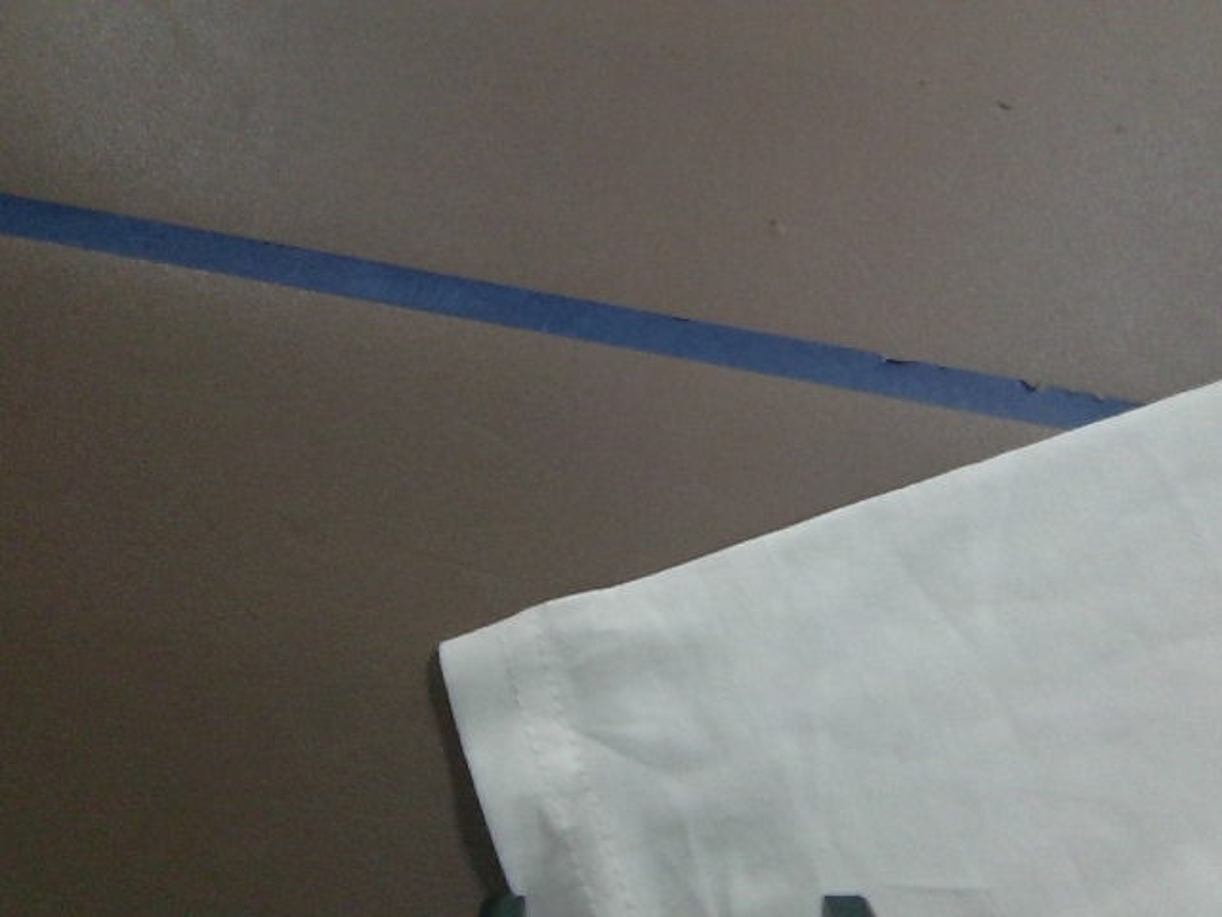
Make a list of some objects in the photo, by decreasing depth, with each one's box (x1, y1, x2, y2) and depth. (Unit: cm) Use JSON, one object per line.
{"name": "blue tape strip", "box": [0, 193, 1138, 428], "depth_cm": 19.4}
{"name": "white cloth", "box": [441, 384, 1222, 917], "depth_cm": 17.0}

